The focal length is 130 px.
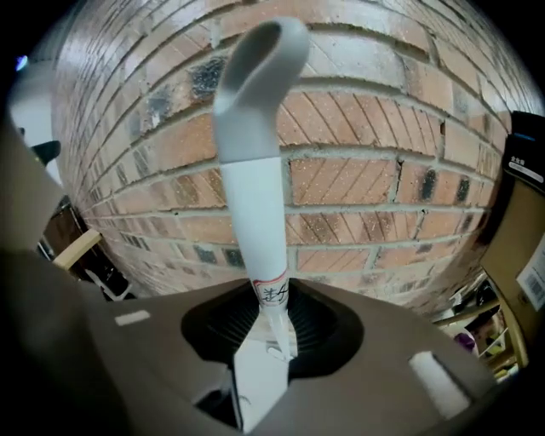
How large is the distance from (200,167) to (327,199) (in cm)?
14.8

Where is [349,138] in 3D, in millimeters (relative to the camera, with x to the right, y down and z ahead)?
(68, -71, 97)

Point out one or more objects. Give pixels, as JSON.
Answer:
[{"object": "white handle", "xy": [255, 204]}]

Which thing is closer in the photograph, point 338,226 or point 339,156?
point 339,156

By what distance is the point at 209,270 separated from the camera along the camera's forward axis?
245mm

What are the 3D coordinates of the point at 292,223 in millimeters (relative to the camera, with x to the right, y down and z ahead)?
(22, 8, 154)

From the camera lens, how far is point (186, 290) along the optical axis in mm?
358

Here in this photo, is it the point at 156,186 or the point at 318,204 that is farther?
the point at 156,186

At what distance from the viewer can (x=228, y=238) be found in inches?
7.25

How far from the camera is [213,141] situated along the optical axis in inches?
4.60

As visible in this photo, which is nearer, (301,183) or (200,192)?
(301,183)

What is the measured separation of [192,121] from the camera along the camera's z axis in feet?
0.348

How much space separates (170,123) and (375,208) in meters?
0.259

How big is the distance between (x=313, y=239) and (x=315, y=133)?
12.2 centimetres

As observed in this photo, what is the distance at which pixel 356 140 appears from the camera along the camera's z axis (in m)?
0.096

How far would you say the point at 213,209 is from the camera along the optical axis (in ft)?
0.532

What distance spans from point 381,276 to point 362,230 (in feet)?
0.428

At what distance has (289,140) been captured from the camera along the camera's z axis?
0.352ft
